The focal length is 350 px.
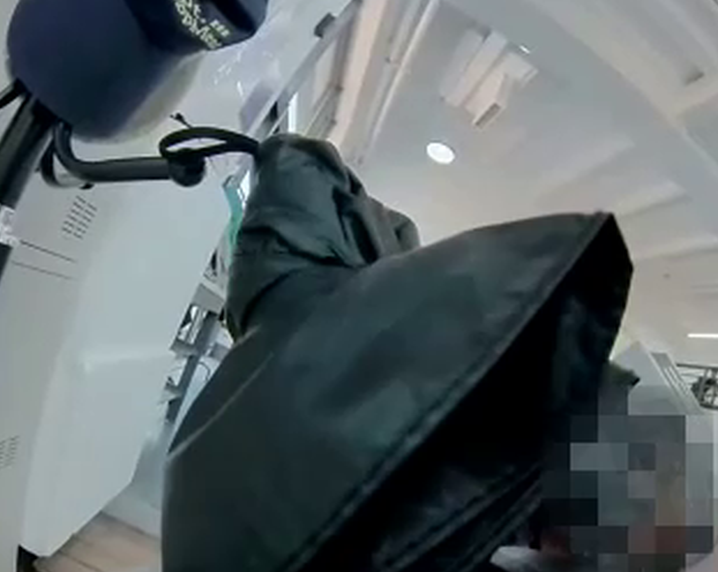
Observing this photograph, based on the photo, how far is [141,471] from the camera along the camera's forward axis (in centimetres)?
107.6

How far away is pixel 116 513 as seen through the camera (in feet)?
2.70

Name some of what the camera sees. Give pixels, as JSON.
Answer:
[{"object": "fabric", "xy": [386, 492]}]

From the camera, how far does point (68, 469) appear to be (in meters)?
0.54

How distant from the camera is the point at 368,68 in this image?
475.2 cm

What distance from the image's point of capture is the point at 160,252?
79.6 cm

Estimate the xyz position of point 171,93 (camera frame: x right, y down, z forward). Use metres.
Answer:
(-0.151, -0.169, 0.272)

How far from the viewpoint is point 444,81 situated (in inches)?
184.57

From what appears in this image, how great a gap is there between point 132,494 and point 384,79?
5553mm

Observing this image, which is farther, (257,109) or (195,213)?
(257,109)

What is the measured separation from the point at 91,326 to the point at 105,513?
2.363 feet

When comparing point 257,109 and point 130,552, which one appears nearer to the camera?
point 130,552

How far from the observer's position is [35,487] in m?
0.47

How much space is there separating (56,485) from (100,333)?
0.34 meters

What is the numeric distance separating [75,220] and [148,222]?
0.696 feet

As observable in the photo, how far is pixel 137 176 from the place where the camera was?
0.18 metres

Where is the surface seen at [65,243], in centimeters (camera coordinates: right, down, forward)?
(-47.4, -9.8, 48.8)
